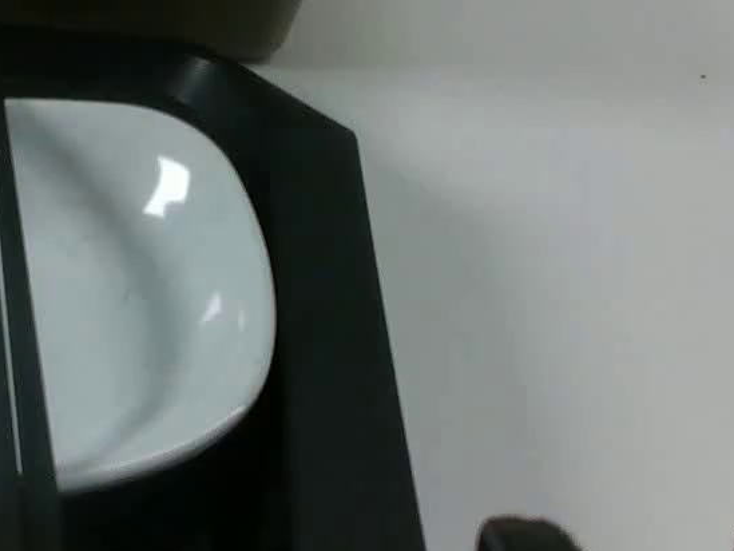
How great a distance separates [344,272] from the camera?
0.933ft

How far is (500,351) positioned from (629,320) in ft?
0.137

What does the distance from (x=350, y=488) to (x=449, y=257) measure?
128mm

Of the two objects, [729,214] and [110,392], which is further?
[729,214]

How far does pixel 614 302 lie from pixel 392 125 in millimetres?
95

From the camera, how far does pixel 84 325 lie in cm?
28.1

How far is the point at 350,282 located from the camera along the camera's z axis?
28.2 centimetres

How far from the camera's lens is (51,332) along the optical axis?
0.273 meters

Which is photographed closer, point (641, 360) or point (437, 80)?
point (641, 360)

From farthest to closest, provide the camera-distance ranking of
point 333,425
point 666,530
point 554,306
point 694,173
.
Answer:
point 694,173 → point 554,306 → point 666,530 → point 333,425

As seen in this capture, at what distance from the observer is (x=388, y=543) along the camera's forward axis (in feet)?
0.751

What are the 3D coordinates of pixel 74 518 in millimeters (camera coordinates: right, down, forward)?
(-63, 52, 255)

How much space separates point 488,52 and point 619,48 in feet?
0.168

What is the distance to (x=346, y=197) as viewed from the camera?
0.306 meters

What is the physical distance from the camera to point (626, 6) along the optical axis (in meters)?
0.487

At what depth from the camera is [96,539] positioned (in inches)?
9.94

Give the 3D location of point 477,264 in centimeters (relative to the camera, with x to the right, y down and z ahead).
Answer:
(3.1, -0.3, 35.3)

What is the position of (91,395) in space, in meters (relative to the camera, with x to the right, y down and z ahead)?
(-0.059, 0.026, 0.254)

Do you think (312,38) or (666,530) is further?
(312,38)

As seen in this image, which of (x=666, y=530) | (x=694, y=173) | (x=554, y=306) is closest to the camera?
(x=666, y=530)

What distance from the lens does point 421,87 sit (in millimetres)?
418

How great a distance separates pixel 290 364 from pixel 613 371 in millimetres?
107

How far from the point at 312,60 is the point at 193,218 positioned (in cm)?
14.8
